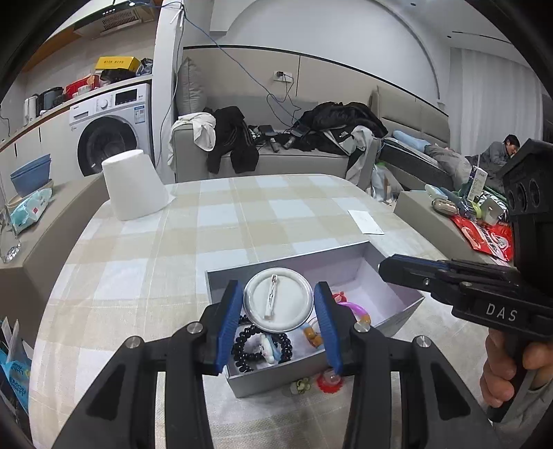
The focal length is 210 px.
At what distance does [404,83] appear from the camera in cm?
174.8

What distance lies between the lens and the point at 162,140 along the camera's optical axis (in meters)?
1.09

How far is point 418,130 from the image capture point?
2.03 meters

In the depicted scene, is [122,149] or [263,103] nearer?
[122,149]

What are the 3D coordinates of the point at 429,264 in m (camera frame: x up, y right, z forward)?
(-0.019, 0.103, 0.116)

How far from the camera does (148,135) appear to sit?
3.342ft

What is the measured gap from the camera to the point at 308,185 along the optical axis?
1.749 ft

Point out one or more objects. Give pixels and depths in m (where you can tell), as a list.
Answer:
- pink ring (354, 306)
- open grey box (408, 299): 0.177 m
- round white pin badge (278, 299): 0.125 m
- white upturned cup (133, 185): 0.321 m
- checked tablecloth (221, 221): 0.362 m
- black bead bracelet (243, 337)

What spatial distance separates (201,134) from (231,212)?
2.616 ft

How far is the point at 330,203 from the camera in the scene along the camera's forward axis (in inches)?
17.86

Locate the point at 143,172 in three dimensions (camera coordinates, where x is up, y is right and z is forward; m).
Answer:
(0.121, -0.254, 0.336)

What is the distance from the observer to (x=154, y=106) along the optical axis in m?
0.95

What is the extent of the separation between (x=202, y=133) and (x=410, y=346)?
1140 millimetres

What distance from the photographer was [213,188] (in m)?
0.48

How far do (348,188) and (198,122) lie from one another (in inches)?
33.85

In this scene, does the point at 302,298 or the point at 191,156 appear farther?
the point at 191,156

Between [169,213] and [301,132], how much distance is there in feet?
3.70

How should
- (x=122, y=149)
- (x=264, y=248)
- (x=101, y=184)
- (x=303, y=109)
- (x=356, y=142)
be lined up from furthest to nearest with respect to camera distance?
1. (x=303, y=109)
2. (x=356, y=142)
3. (x=122, y=149)
4. (x=101, y=184)
5. (x=264, y=248)
